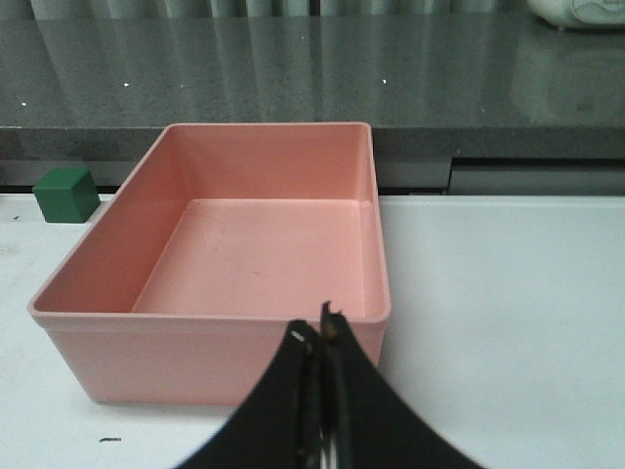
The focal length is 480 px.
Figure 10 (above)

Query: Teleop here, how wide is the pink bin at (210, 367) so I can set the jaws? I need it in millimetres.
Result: 239
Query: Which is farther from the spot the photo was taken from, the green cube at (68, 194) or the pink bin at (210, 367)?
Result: green cube
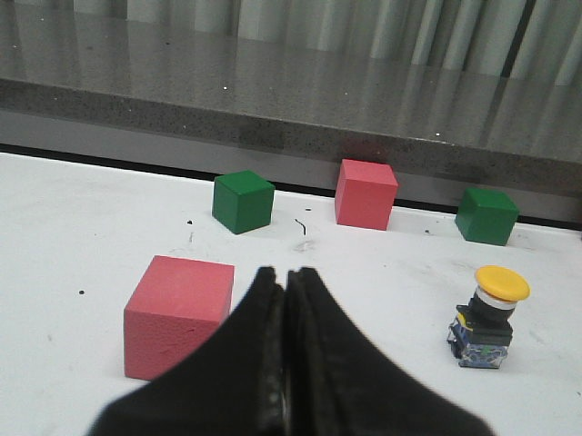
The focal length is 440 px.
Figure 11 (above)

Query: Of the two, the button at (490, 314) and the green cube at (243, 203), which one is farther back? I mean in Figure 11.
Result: green cube
